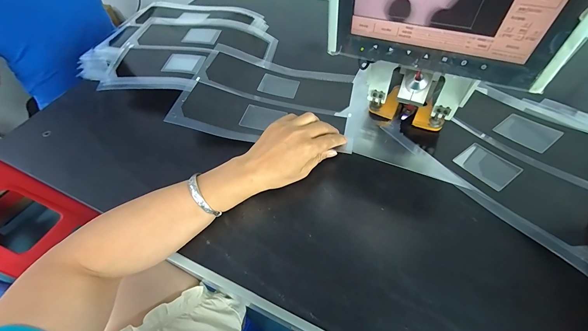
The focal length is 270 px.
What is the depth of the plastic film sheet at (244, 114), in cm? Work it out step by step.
Opposite edges: (177, 98), (353, 147)
Real size ≈ 31.5 cm
Apparent size = √((353 - 177)² + (147 - 98)²) = 183 px
Distance = focal length × real size / apparent size = 270 × 31.5 / 183 = 46.5 cm
